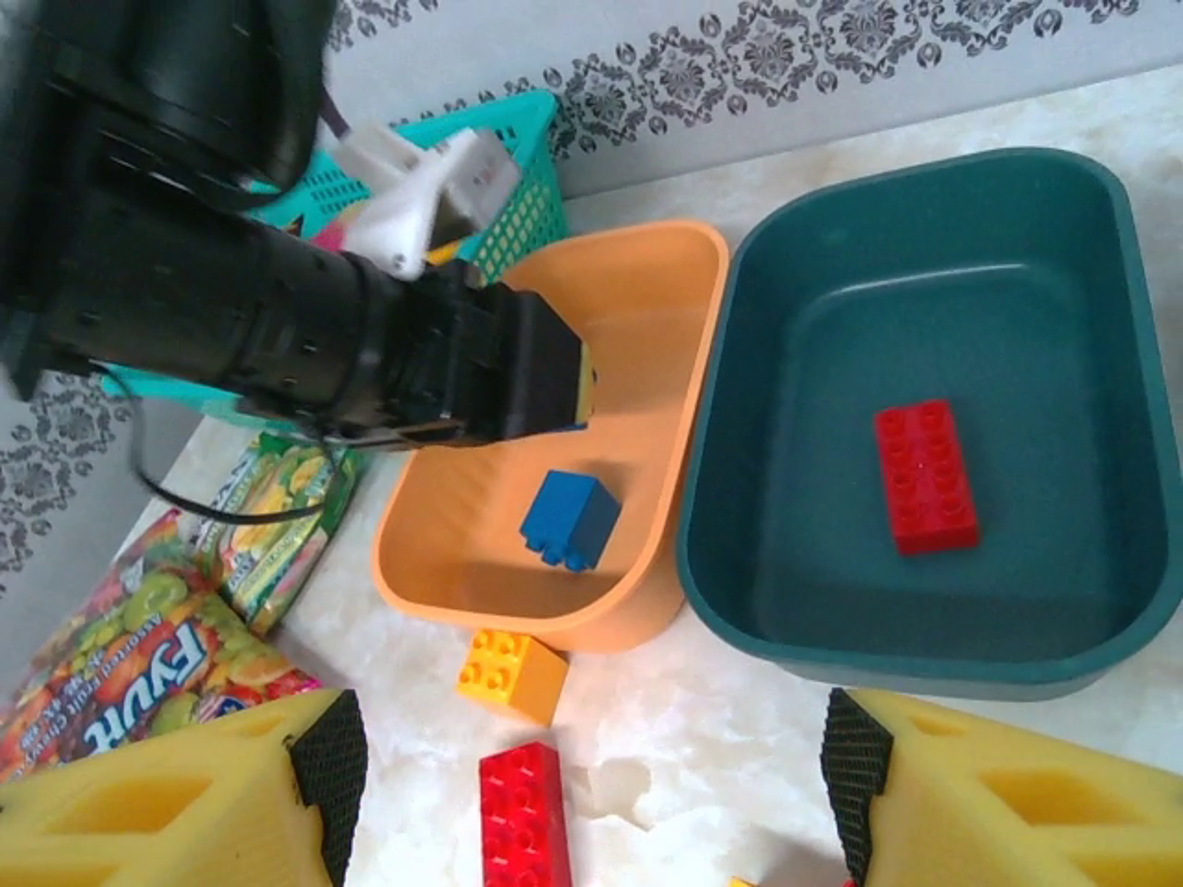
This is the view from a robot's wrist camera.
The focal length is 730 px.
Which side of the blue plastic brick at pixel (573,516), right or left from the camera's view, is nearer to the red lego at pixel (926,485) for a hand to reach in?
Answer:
Right
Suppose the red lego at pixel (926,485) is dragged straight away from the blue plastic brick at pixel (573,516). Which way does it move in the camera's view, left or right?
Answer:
Right
